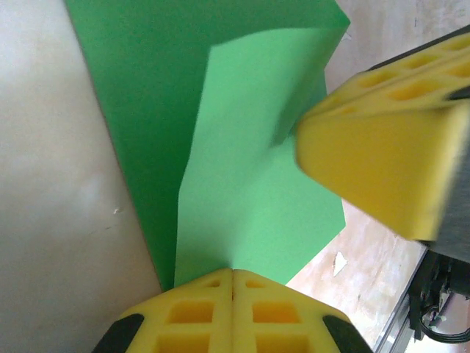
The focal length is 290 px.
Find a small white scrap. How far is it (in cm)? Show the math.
Location: (339, 262)
Endpoints: (337, 274), (342, 254)
Apparent span = sqrt((342 - 337)**2 + (274 - 254)**2) = 21 px
Physical span ~ 1.1 cm
Depth = focal length * physical span / apparent span = 290 * 1.1 / 21 = 15.2 cm
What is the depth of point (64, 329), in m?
0.064
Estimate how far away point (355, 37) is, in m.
0.143
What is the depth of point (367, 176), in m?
0.070
